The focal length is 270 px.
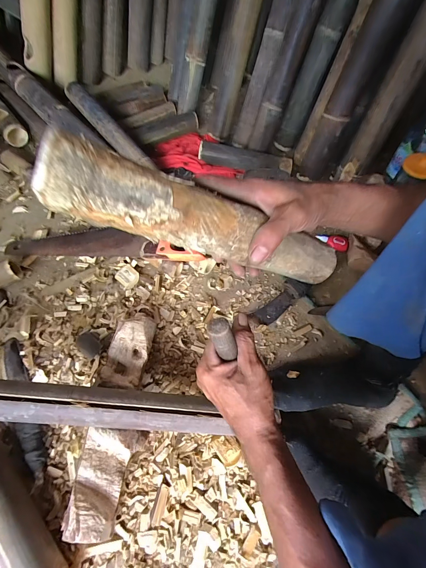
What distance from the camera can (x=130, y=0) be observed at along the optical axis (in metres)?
0.91

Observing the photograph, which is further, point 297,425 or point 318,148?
point 318,148

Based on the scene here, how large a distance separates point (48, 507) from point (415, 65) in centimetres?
103.3

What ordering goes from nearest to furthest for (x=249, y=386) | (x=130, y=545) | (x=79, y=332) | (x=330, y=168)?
(x=249, y=386), (x=130, y=545), (x=79, y=332), (x=330, y=168)

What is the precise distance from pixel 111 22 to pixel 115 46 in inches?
2.51

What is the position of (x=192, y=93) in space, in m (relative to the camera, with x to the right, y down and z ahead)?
(-0.067, -0.624, 0.875)

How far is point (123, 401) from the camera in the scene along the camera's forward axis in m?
0.41

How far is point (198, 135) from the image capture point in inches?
33.11

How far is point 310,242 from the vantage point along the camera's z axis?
31.5cm

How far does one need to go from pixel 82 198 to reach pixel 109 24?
116.0 centimetres

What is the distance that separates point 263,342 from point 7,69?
107.5 centimetres

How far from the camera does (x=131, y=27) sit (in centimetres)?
95.7

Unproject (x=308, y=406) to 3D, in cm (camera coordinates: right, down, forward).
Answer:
(16.1, 20.6, 44.9)

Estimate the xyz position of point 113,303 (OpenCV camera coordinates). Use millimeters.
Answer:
(-220, 43, 587)

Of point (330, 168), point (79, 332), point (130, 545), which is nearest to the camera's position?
point (130, 545)

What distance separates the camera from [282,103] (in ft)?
2.37

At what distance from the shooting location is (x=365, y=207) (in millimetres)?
316

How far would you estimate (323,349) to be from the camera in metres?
0.55

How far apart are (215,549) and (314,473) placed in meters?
0.18

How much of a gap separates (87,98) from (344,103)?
0.68 metres

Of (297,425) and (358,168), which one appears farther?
(358,168)

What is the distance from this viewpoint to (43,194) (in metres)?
0.20

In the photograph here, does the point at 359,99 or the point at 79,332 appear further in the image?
the point at 359,99
